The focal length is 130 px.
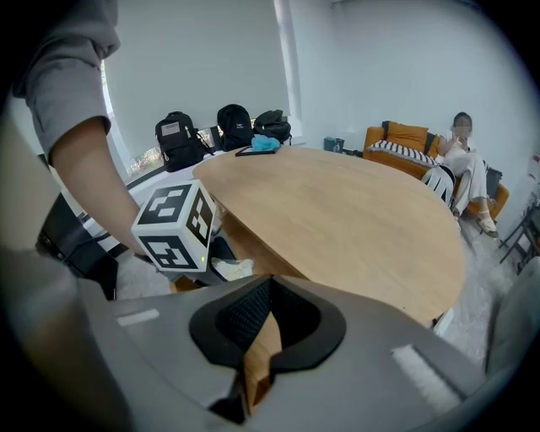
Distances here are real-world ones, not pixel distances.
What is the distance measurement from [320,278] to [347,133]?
8.220 feet

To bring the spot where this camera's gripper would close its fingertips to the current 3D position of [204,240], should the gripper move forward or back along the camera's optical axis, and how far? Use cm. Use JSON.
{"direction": "forward", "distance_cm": 2.0}

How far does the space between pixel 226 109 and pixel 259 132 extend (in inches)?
14.48

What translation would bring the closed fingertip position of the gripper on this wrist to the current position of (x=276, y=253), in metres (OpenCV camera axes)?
(0.011, 0.004, 0.061)

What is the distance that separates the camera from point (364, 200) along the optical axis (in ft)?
0.746

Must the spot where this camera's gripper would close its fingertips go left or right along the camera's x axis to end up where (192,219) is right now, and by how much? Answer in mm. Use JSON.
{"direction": "left", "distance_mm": 69}

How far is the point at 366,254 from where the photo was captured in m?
0.142

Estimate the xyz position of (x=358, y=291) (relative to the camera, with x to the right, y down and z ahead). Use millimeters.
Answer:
(93, 88, 110)

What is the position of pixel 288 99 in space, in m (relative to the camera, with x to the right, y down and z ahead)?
(0.185, -1.337, 1.201)

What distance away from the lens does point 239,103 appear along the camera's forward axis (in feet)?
3.213

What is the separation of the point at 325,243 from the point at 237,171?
1.219 ft

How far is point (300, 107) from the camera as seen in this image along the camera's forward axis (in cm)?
119.5

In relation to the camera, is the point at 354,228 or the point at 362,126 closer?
the point at 354,228

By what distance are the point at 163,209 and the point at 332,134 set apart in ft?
7.507

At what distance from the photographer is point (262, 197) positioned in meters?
0.274

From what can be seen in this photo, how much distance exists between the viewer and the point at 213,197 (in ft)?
1.016

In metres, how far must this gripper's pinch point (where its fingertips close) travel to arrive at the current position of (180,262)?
0.088

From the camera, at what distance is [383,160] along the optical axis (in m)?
1.088

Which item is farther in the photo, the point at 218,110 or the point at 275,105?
the point at 275,105

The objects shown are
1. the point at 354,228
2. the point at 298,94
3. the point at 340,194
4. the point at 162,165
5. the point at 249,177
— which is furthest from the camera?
the point at 298,94

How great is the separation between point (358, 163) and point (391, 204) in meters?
0.241

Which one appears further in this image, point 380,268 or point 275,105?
point 275,105

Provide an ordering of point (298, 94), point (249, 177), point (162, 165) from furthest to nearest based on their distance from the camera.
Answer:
1. point (298, 94)
2. point (162, 165)
3. point (249, 177)

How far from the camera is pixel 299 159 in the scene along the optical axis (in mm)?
440

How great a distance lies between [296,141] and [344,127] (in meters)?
1.167

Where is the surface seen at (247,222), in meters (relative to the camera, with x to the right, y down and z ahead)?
(-0.045, 0.018, 0.218)

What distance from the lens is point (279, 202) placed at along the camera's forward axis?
251 mm
